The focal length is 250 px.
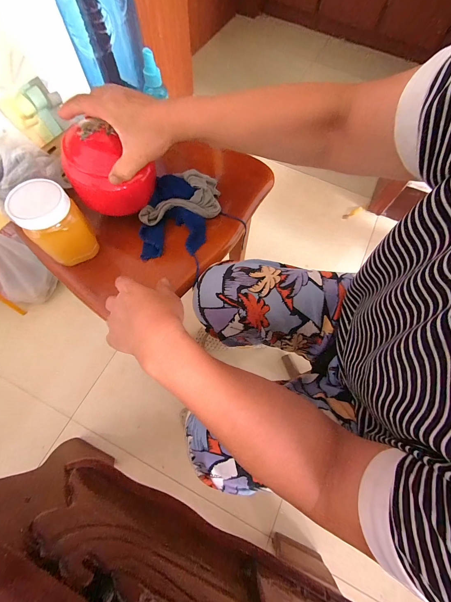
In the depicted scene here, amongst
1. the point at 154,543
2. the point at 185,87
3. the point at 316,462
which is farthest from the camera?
the point at 185,87

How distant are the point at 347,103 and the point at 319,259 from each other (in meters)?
0.690

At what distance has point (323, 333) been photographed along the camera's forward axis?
0.413m

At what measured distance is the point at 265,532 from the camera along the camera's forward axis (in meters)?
0.616

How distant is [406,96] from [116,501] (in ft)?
2.254

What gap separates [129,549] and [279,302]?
1.383ft

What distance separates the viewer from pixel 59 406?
71.6cm

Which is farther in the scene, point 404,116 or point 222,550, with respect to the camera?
point 222,550

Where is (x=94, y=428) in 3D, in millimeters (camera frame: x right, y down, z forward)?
(-364, 355, 694)

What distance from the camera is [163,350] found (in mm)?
228

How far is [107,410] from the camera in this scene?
0.719 metres

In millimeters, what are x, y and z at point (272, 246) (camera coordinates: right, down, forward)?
(180, -208, 961)

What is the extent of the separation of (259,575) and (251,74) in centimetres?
204.4

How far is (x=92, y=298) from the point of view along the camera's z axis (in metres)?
0.398

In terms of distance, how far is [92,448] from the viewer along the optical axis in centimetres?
66.2

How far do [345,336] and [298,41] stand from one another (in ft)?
6.234

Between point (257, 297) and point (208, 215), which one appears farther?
point (208, 215)

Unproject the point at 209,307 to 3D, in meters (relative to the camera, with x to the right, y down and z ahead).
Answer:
(-0.022, 0.009, 0.354)

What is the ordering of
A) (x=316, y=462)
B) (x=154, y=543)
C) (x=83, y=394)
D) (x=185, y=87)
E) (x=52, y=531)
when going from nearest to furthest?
(x=316, y=462) → (x=52, y=531) → (x=154, y=543) → (x=83, y=394) → (x=185, y=87)

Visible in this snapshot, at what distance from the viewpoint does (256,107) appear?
31.4 cm

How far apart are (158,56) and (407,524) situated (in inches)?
58.41

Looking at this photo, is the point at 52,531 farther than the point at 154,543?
No

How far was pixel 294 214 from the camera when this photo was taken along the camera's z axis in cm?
96.8
